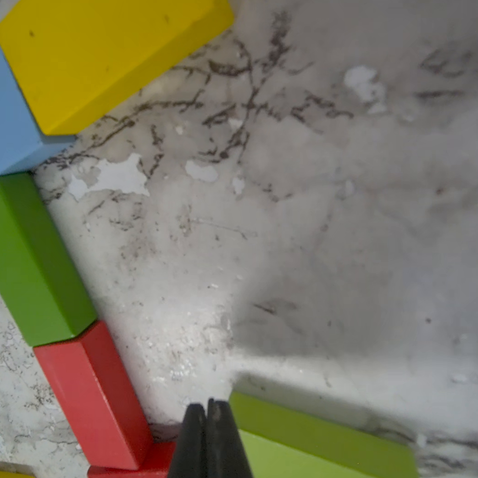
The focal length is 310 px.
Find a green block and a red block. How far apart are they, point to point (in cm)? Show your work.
Green block: pixel (2, 213), depth ≈ 10.9 cm
Red block: pixel (82, 364), depth ≈ 12.0 cm
Gap across the image ≈ 5.9 cm
Depth gap = 12.0 - 10.9 = 1.1 cm
Straight-line distance = √(gap across the image² + depth gap²) = √(5.9² + 1.1²) = 6.0 cm
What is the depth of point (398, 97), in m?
0.072
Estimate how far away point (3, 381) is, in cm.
17.4
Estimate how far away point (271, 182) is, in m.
0.088
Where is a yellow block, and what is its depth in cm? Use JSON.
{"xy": [94, 34], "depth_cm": 7.7}
